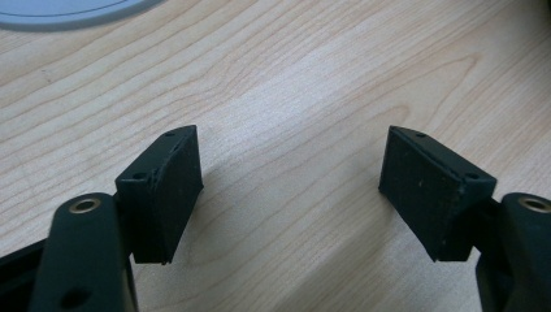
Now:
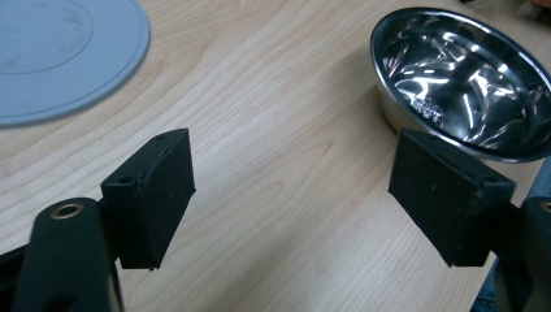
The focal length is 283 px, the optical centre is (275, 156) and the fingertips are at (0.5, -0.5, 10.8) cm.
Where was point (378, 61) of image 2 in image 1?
out of view
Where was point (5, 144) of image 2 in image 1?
[49, 49]
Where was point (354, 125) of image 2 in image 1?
[510, 35]
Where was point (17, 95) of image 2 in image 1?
out of view
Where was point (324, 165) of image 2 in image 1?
[469, 87]
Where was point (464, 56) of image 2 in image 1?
out of view
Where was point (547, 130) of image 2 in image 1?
out of view
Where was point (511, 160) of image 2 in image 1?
out of view
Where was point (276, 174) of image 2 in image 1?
[397, 96]
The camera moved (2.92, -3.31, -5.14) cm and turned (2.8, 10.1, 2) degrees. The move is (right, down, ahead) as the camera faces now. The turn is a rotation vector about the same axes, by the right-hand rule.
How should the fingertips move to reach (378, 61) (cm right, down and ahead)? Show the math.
Match in image 1: out of view, so can't triangulate
Estimated depth ≈ 17.9 cm
Right of the camera = (x - centre x) · depth / focal length = (378 - 275) · 17.9 / 283 = 6.5 cm
Down from the camera = (y - centre y) · depth / focal length = (61 - 156) · 17.9 / 283 = -6.0 cm
From the fingertips = (right, down, depth) - fingertips = (6.5, -6.0, 17.9) - (0.5, -0.5, 10.8) = (6.0, -5.5, 7.1) cm
Would closing now pinch that exact spot? no
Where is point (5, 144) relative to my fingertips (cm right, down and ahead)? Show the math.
Match in image 1: (49, 49)
Lens distortion: small
Corrected for the turn = (49, 49) rotated by (-2.8, -10.1, -2) degrees = (-46, 57)
Parallax in y = 57 - 144 = -87 px
Pixels from centre = 57 - 156 = -99 px
Depth = (focal length · move down - pixels from centre · move ahead) / parallax = (283 · (-3.31) - (-99) · (-5.14)) / (-87) = (-936.73 - 508.86) / (-87) = -1445.59 / (-87) = 16.6 cm
Right of the camera ≈ -16.0 cm
Down from the camera ≈ -0.7 cm
From the fingertips = (right, down, depth) - fingertips = (-16.0, -0.7, 16.6) - (0.5, -0.5, 10.8) = (-16.5, -0.2, 5.8) cm
Would closing now pinch that exact spot? no
